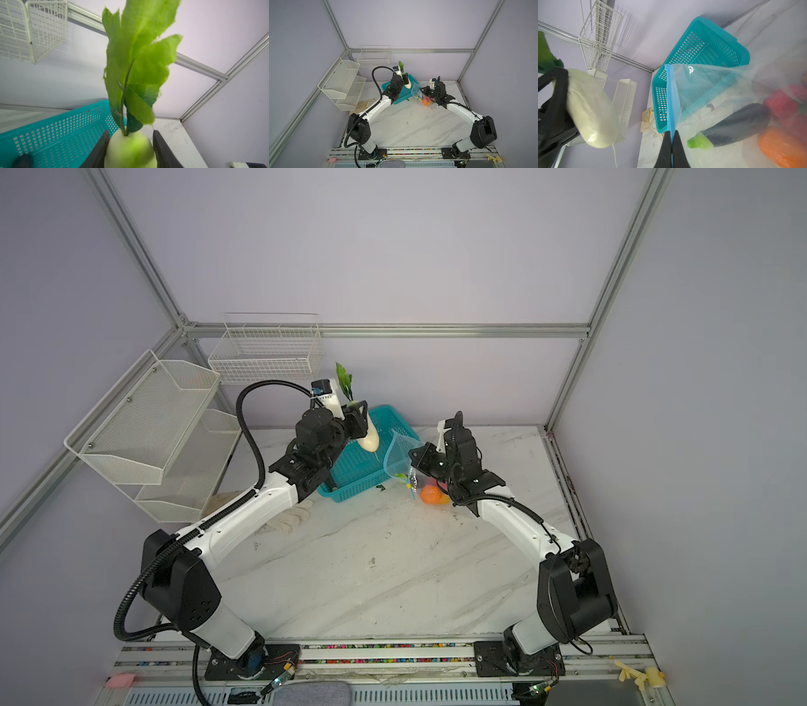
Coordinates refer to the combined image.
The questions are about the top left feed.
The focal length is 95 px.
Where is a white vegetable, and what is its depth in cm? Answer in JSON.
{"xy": [129, 151], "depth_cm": 7.1}
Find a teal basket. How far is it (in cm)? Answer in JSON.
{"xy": [58, 131], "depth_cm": 32.4}
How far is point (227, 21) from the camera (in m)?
0.361
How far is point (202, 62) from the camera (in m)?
0.459
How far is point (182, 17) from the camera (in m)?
0.319
